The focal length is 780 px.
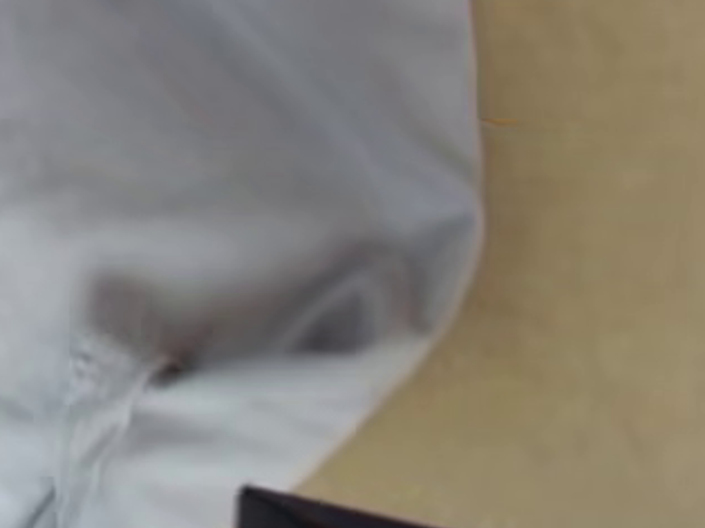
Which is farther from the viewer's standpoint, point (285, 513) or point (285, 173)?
point (285, 173)

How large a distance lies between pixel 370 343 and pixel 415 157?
5.1 centimetres

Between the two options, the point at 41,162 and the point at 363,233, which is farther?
the point at 41,162

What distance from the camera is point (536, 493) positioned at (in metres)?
0.19

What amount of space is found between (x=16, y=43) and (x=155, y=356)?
0.12 m

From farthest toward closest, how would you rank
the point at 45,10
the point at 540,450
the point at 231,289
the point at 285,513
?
1. the point at 45,10
2. the point at 231,289
3. the point at 540,450
4. the point at 285,513

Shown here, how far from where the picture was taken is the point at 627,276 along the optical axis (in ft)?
0.63

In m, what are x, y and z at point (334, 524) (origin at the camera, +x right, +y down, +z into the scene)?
(-0.001, 0.029, 0.083)

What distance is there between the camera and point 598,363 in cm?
18.9

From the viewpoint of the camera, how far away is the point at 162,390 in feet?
0.69

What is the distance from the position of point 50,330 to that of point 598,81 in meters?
0.18

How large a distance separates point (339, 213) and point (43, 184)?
0.10 meters

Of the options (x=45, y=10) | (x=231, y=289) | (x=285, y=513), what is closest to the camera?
(x=285, y=513)

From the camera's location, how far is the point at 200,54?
22.7 centimetres

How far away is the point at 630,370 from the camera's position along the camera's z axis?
187 mm

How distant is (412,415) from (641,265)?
71 millimetres

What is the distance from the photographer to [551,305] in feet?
0.64

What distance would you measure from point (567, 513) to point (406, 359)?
5.8 centimetres

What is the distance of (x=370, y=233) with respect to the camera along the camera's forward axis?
20.7 centimetres

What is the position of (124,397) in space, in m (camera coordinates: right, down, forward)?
(-0.064, 0.038, 0.212)

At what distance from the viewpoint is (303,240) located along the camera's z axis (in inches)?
8.29

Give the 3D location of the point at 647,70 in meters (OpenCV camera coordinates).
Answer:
(0.085, -0.052, 0.199)

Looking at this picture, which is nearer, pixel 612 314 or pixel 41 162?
pixel 612 314
